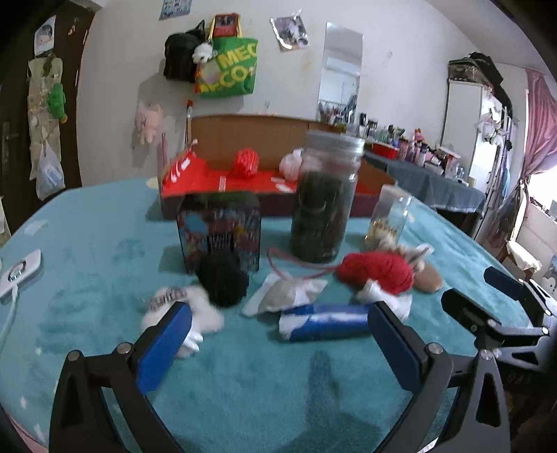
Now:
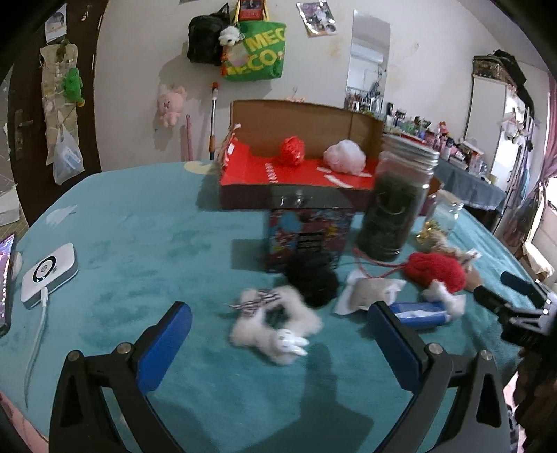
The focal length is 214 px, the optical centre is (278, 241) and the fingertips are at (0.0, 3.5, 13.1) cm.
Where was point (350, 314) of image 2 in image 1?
[258, 315]
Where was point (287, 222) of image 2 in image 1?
[192, 223]
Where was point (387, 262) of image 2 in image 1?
[321, 264]
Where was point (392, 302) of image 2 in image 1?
[301, 303]
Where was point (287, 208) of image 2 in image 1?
[190, 209]
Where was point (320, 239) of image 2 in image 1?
[231, 240]
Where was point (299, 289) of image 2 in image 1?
[206, 288]
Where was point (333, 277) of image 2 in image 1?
[240, 278]
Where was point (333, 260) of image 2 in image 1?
[245, 261]
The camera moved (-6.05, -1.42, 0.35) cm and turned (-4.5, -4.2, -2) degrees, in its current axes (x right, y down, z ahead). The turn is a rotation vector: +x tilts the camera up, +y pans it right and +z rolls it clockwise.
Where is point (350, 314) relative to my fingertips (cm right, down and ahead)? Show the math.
In image 1: (258, 315)
Lens distortion: too large to triangulate
Depth by eye ~ 15.7 cm
Right of the camera ~ 5.7 cm
Down from the camera ~ 5.8 cm
From the fingertips = (right, down, depth) - fingertips = (5.7, 5.8, 15.7) - (0.0, 3.5, 13.1) = (5.7, 2.3, 2.6) cm
Would the fingertips close on that exact spot? no
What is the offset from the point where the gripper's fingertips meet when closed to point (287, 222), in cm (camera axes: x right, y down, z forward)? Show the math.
In image 1: (192, 223)
Lens distortion: small
Corrected for the turn = (192, 223) rotated by (4.5, 4.2, 2) degrees = (210, 204)
Parallax in x = 210 - 287 = -77 px
Pixels from centre = 210 - 278 = -68 px
Depth = (focal length * move right - pixels from centre * move ahead) / parallax = (214 * (-6.05) - (-68) * 0.35) / (-77) = (-1294.7 - (-23.8)) / (-77) = -1270.9 / (-77) = 16.5 cm
Right of the camera = (x - centre x) * depth / focal length = (287 - 278) * 16.5 / 214 = 0.7 cm
Down from the camera = (y - centre y) * depth / focal length = (222 - 241) * 16.5 / 214 = -1.5 cm
From the fingertips = (right, down, depth) - fingertips = (0.7, -1.5, 16.5) - (0.0, 3.5, 13.1) = (0.7, -5.0, 3.4) cm
Would the fingertips close on that exact spot? no
